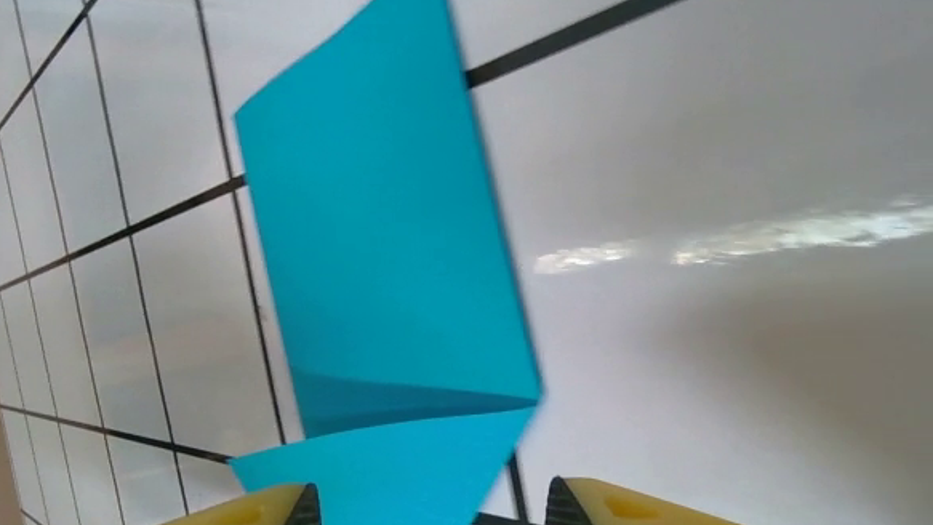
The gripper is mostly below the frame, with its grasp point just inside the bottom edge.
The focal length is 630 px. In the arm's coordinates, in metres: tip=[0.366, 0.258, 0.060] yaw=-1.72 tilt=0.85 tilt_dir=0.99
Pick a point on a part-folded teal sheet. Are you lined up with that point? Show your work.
Part-folded teal sheet: at (391, 269)
Going straight down, the gripper lands at: (602, 427)
Gap right in the picture ≈ -0.060 m
Gap up in the picture ≈ 0.026 m
Picture right, in the arm's axes = (cos(yaw), sin(yaw)) = (cos(-1.72), sin(-1.72)) = (-0.149, -0.989)
Picture up, in the arm's axes = (-sin(yaw), cos(yaw)) = (0.989, -0.149)
Move = gap right × picture right + gap up × picture up = -0.060 × (-0.149, -0.989) + 0.026 × (0.989, -0.149) = (0.035, 0.055) m
Target = tip + move = (0.366, 0.258) + (0.035, 0.055) = (0.401, 0.313) m
Distance to move = √(0.035² + 0.055²) = 0.065 m
Lined up (within 0.02 m)? 0.065 ≥ 0.02, so no
